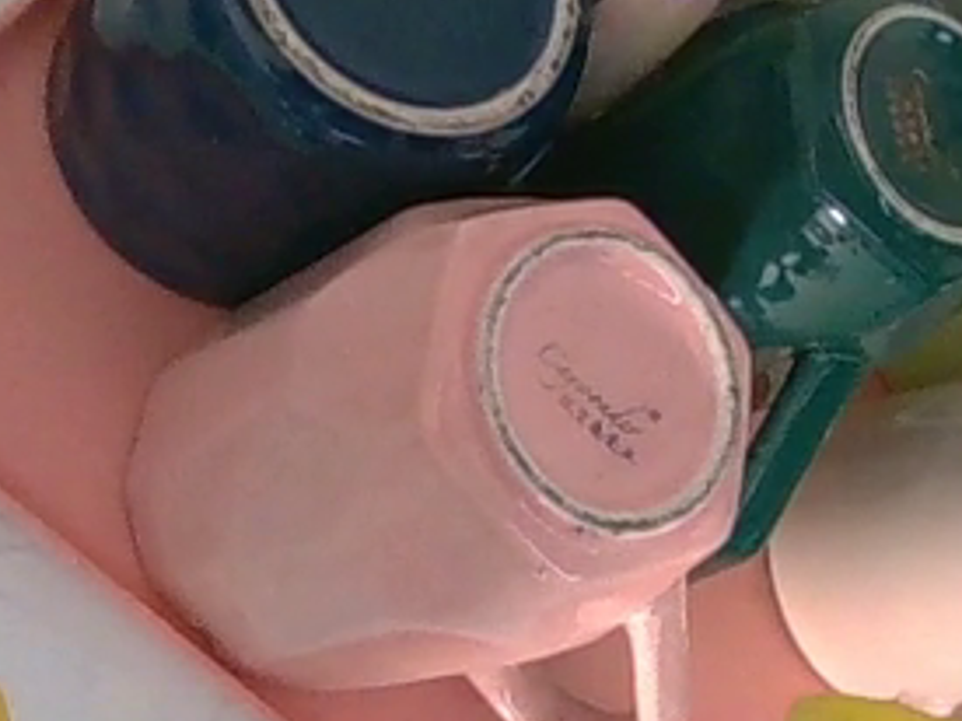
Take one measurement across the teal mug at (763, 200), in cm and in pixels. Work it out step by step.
Physical size ≈ 7.0 cm
Endpoints: (661, 71), (888, 356)
Apparent size = √((888 - 661)² + (356 - 71)²) = 364 px
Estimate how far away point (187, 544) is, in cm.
25.9
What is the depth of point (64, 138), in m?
0.285
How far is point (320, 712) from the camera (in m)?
0.288
